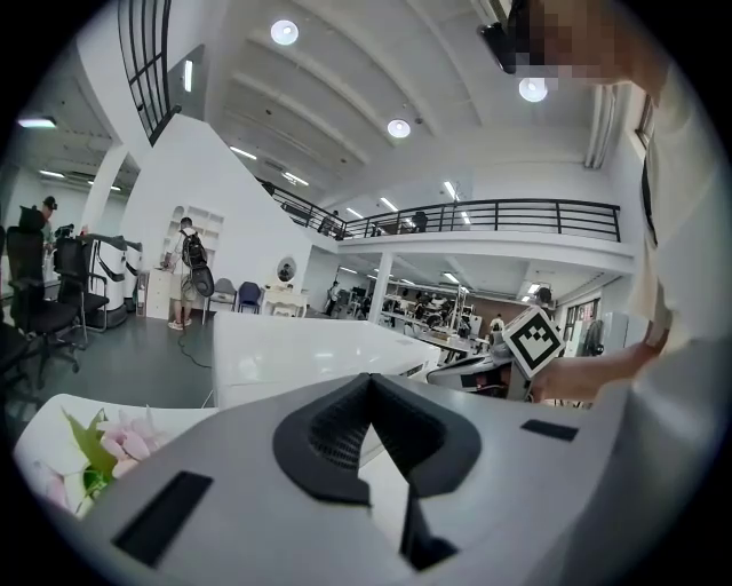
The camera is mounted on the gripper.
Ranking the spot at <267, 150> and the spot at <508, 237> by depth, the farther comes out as the spot at <267, 150>.
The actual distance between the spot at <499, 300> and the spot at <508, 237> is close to 4.96 meters.
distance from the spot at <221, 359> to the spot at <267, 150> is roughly 8.47 meters
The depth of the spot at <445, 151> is 3.85 meters.
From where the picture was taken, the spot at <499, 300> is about 6.17 meters away.
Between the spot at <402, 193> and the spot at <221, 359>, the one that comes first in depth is the spot at <221, 359>.
